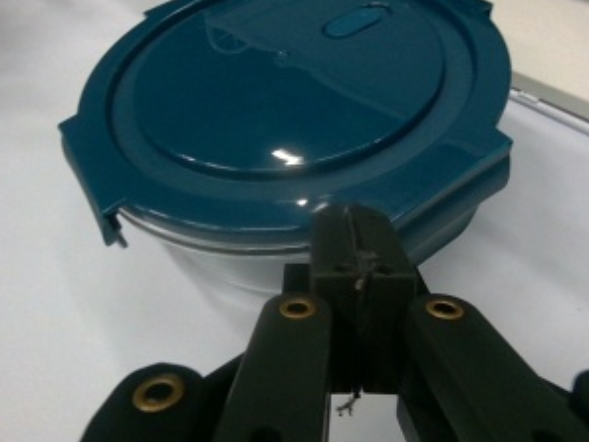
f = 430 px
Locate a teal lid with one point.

(x=280, y=104)

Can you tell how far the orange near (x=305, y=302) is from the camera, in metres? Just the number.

can't see any orange

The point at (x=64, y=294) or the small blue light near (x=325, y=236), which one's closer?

not visible

